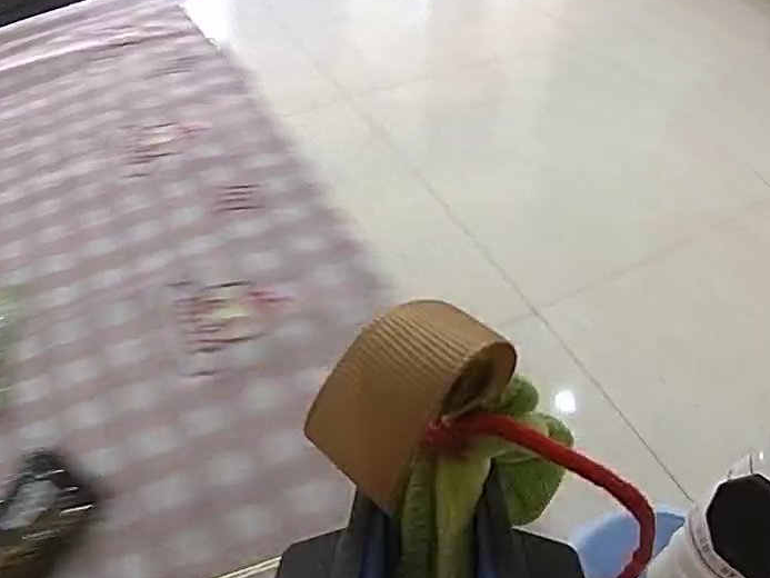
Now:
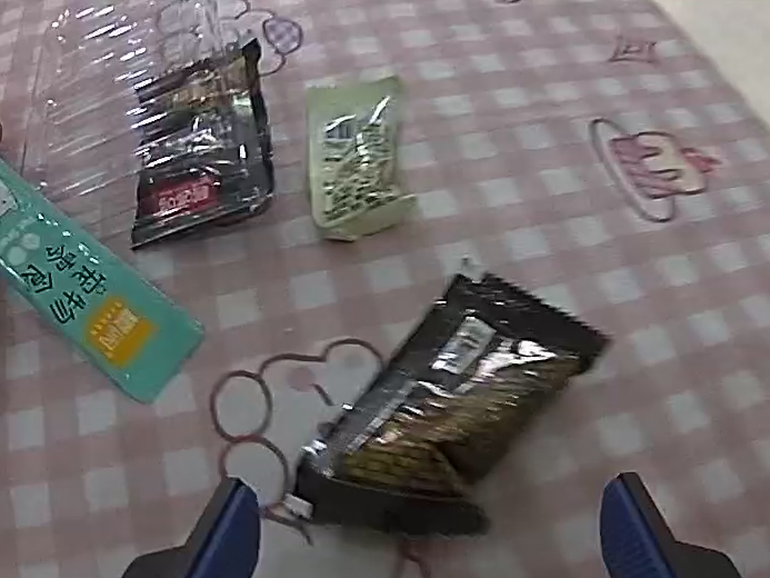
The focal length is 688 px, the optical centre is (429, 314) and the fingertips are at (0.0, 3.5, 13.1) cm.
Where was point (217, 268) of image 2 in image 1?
out of view
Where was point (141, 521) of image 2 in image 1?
out of view
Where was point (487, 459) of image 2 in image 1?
out of view
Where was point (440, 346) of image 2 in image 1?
[3, 508]
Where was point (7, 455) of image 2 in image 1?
out of view
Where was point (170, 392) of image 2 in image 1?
out of view
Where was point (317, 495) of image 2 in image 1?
out of view
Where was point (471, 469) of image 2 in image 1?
out of view
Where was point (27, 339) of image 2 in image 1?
out of view
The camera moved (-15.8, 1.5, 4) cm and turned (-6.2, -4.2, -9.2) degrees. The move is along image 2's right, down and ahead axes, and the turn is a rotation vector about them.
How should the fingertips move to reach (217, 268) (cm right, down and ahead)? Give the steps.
Match in image 1: out of view, so can't triangulate
Depth ~ 21.3 cm
Right of the camera ~ -6.8 cm
Down from the camera ~ -1.5 cm
From the fingertips = (right, down, depth) - fingertips = (-6.8, -1.5, 21.3) - (0.0, 3.5, 13.1) = (-6.8, -5.0, 8.2) cm
If I closed now, would that point be between the fingertips? no
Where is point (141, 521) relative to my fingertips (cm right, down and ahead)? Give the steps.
Match in image 1: out of view, so can't triangulate
Depth ~ 16.7 cm
Right of the camera ~ -7.7 cm
Down from the camera ~ 5.6 cm
From the fingertips = (right, down, depth) - fingertips = (-7.7, 5.6, 16.7) - (0.0, 3.5, 13.1) = (-7.7, 2.1, 3.6) cm
If I closed now, would that point be between the fingertips? no
